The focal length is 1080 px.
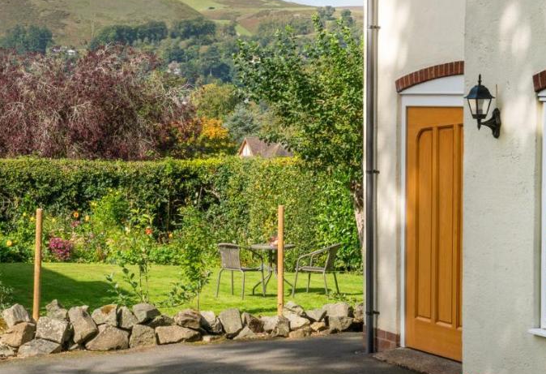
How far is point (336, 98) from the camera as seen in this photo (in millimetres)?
16504

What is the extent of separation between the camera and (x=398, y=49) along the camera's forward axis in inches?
466

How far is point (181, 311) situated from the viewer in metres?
13.0

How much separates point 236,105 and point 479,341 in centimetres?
7078

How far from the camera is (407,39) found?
11653mm

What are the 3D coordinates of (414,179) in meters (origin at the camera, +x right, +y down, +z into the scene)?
(1.53, -0.08, 11.64)

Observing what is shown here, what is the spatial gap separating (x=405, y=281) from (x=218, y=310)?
13.8 ft

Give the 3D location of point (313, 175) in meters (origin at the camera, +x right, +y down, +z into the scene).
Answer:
(0.72, -0.20, 19.49)

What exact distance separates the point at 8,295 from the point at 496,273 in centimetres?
864

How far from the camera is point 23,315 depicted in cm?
1271

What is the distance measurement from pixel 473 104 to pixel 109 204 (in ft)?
49.5

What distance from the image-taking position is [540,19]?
320 inches

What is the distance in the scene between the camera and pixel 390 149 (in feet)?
39.3

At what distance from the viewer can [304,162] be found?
56.9 ft

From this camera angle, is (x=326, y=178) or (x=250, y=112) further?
(x=250, y=112)

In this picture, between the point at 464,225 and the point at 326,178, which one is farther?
the point at 326,178

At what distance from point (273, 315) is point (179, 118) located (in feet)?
66.1

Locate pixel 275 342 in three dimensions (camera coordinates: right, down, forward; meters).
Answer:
(0.02, 1.86, 12.86)

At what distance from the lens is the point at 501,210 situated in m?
8.59

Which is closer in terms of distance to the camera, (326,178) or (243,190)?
(326,178)

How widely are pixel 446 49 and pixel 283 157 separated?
1034cm

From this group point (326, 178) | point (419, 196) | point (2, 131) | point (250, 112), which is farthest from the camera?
point (250, 112)

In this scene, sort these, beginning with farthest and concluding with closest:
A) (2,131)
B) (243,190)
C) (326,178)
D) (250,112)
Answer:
(250,112), (2,131), (243,190), (326,178)
